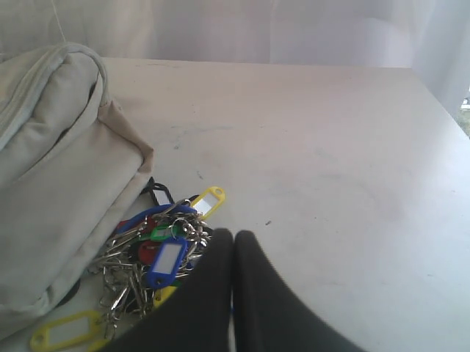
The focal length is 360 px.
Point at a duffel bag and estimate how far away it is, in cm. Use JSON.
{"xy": [51, 184], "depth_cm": 32.5}
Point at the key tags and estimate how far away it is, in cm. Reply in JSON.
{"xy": [161, 253], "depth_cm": 28.9}
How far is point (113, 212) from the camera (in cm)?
35.1
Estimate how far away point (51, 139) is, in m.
0.24
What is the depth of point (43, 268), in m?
0.28
